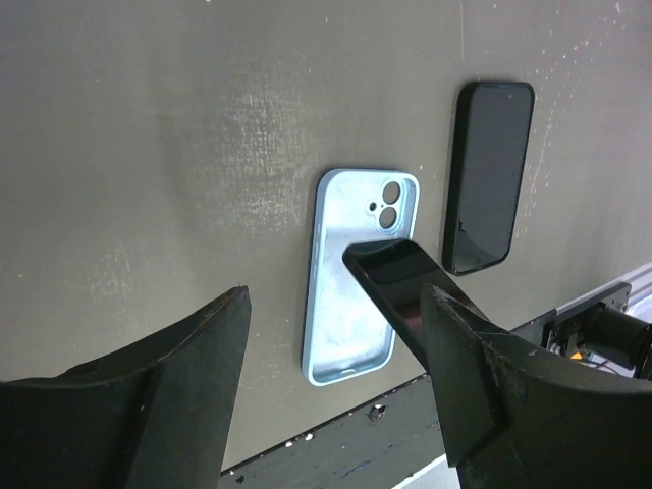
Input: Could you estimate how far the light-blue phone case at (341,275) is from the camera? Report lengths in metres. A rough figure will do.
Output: About 0.27 meters.
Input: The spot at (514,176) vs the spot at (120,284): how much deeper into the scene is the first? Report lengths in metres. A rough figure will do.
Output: About 0.13 meters.
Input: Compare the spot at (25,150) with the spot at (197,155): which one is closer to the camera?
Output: The spot at (25,150).
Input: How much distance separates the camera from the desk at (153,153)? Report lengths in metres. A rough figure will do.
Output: About 0.19 meters.
